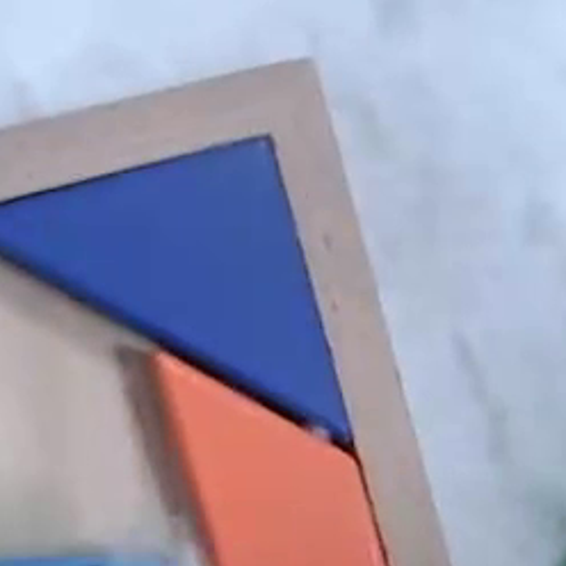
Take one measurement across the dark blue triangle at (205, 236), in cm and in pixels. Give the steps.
Actual size ≈ 3.1 cm
Endpoints: (149, 337), (261, 137)
Size in the image = sqrt((261 - 149)^2 + (337 - 137)^2) = 229 px
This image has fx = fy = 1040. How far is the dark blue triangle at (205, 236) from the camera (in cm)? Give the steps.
Distance from the camera = focal length * actual size / size in the image = 1040 * 3.1 / 229 = 14.1 cm
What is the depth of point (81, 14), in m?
0.144
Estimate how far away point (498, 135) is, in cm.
14.5
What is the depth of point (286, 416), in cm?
14.5
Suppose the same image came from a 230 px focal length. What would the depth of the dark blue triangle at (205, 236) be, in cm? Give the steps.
Distance from the camera = focal length * actual size / size in the image = 230 * 3.1 / 229 = 3.1 cm
